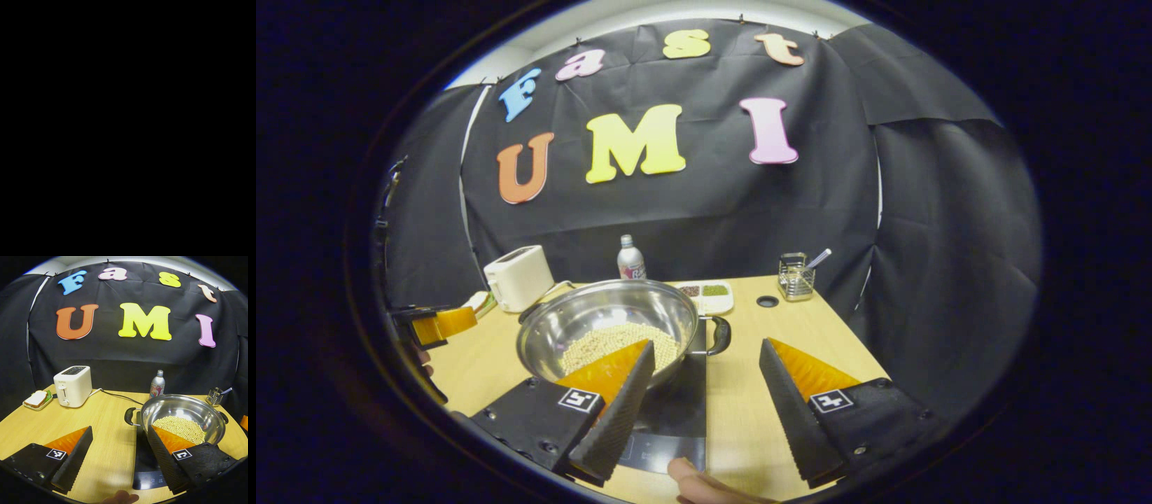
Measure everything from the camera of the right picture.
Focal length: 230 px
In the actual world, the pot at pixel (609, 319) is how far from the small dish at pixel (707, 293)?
~0.271 m
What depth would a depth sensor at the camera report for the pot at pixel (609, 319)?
~0.361 m
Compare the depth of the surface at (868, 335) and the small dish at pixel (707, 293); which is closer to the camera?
the small dish at pixel (707, 293)
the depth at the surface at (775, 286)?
~0.592 m
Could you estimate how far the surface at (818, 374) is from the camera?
~0.088 m
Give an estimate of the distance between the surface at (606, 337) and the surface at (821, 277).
~0.756 m
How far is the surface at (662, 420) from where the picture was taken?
~0.197 m
